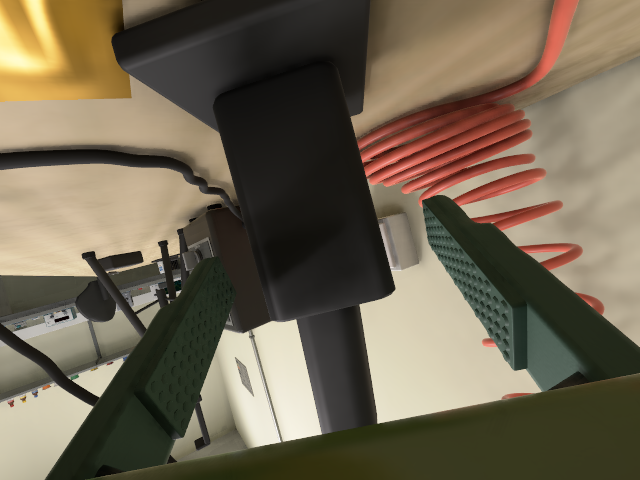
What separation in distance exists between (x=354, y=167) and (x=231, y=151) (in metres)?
0.05

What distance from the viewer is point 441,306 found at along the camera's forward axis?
1.903 ft

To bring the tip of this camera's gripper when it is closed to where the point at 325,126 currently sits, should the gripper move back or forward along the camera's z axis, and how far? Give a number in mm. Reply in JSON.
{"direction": "back", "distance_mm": 18}

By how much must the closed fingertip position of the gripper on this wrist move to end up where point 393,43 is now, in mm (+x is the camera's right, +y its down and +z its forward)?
(35, -99, 10)

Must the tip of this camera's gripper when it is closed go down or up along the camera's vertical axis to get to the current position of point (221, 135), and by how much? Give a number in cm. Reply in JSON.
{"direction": "up", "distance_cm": 4.7}

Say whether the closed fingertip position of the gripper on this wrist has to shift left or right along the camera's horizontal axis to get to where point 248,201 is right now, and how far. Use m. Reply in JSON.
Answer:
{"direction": "left", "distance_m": 0.031}

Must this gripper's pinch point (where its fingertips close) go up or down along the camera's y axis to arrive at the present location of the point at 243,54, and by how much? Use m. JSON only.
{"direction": "up", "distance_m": 0.068}

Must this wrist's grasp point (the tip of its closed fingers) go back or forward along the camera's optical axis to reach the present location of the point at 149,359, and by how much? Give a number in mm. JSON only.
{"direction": "back", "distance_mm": 54}

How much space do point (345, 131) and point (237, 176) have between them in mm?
48

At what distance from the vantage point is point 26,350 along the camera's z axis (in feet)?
0.82

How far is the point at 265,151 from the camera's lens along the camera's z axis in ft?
0.43

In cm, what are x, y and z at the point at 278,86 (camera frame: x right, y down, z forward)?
(-1.7, -6.2, 12.9)

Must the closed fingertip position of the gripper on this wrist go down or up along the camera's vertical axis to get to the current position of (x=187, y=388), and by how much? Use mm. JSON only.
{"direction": "down", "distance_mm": 42}

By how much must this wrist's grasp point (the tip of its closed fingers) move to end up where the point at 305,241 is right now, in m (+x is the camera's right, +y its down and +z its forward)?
(-0.007, -0.003, -0.015)

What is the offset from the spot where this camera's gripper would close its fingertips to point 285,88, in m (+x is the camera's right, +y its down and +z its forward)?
(-0.015, -0.064, -0.017)

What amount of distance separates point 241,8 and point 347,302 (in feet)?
0.35

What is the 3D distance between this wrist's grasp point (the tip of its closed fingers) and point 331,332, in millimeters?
41

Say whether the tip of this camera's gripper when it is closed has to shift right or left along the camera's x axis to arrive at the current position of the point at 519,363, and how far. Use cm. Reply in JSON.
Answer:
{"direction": "right", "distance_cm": 4.8}

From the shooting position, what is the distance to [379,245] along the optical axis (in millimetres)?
131

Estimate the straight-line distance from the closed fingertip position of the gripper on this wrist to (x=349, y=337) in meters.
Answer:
0.05
